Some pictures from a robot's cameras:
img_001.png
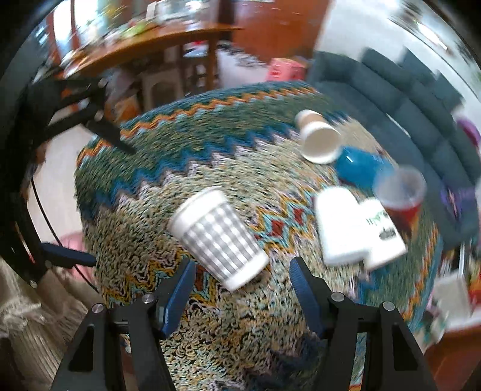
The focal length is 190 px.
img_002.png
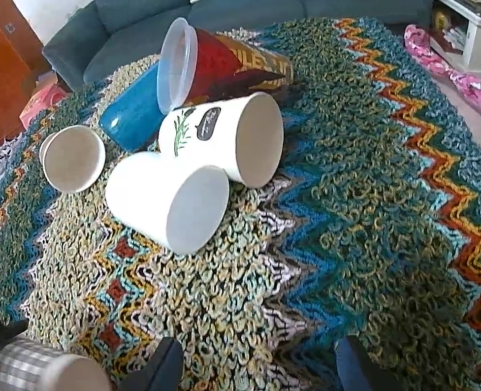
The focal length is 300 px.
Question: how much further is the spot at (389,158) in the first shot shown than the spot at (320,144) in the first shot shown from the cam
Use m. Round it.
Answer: Around 0.09 m

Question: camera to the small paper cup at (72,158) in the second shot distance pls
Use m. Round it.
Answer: Around 0.29 m

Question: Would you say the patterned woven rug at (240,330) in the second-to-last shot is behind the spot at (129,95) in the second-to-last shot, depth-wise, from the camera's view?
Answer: No

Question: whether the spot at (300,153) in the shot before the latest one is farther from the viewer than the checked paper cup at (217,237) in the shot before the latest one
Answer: Yes

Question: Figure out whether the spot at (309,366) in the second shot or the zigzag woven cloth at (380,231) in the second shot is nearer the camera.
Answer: The spot at (309,366) in the second shot

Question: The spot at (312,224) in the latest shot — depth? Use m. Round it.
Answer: Around 0.22 m

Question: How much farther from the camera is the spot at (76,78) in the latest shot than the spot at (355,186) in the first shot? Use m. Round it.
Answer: 1.13 m

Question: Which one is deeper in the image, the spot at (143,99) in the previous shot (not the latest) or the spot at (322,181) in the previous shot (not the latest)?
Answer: The spot at (143,99) in the previous shot (not the latest)

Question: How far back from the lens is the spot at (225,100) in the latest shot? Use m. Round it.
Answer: Around 0.25 m

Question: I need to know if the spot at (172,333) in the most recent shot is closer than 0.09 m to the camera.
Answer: No

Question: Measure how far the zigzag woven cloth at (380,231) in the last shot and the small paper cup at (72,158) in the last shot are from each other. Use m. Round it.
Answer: Around 0.30 m

